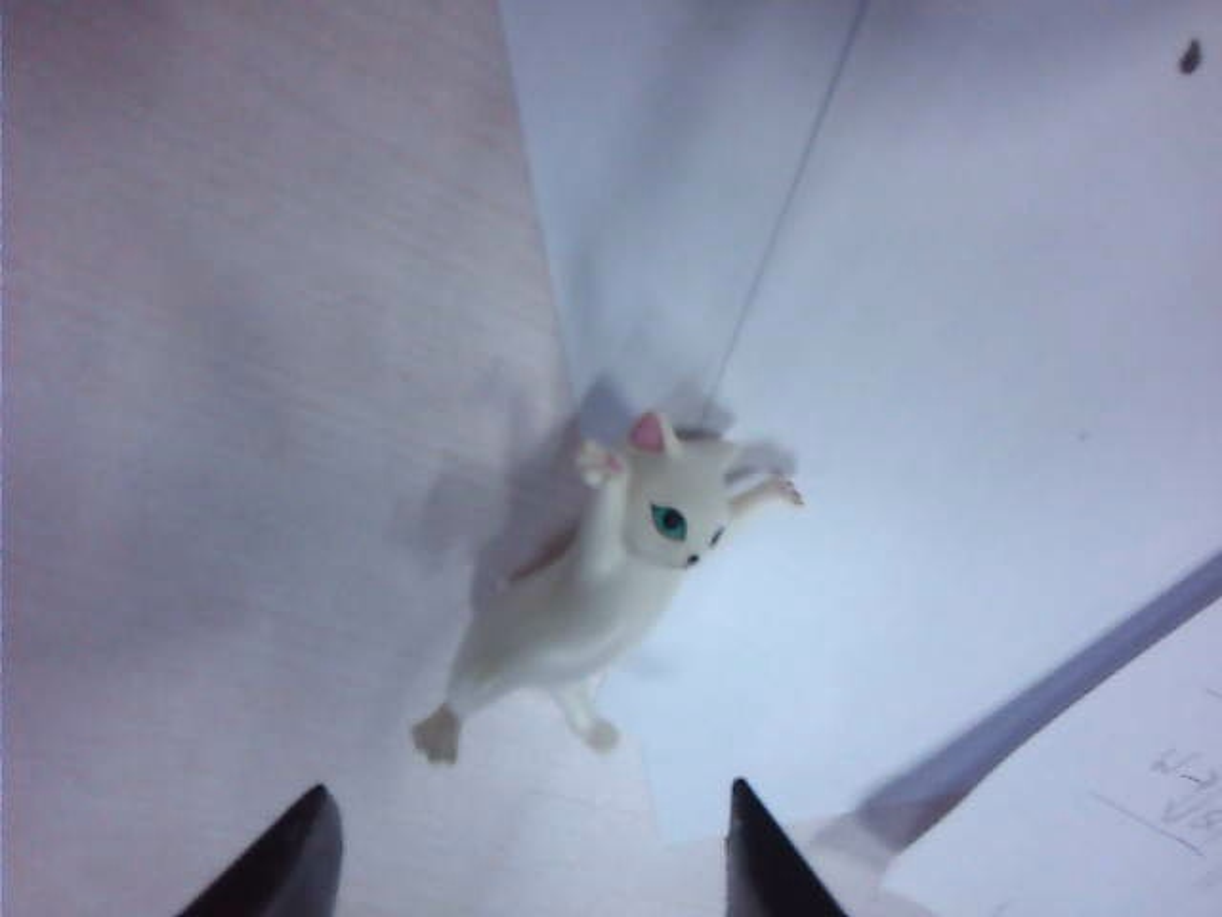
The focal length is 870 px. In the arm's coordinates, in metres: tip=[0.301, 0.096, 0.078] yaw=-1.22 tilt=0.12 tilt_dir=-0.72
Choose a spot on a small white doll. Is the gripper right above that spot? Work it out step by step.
Small white doll: pixel (548, 635)
Where the gripper would land: (541, 622)
Error right in the picture ≈ 0.002 m
Error up in the picture ≈ -0.002 m
Picture right, in the arm's axes = (cos(yaw), sin(yaw)) = (cos(-1.22), sin(-1.22)) = (0.344, -0.939)
Picture up, in the arm's axes = (-sin(yaw), cos(yaw)) = (0.939, 0.344)
Move = error right * picture right + error up * picture up = 0.002 * (0.344, -0.939) + (-0.002) * (0.939, 0.344) = (-0.001, -0.003) m
Target = tip + move = (0.301, 0.096) + (-0.001, -0.003) = (0.300, 0.093) m
Distance to move = sqrt((-0.001)^2 + (-0.003)^2) = 0.003 m
Lined up (within 0.02 m)? 0.003 < 0.02, so yes
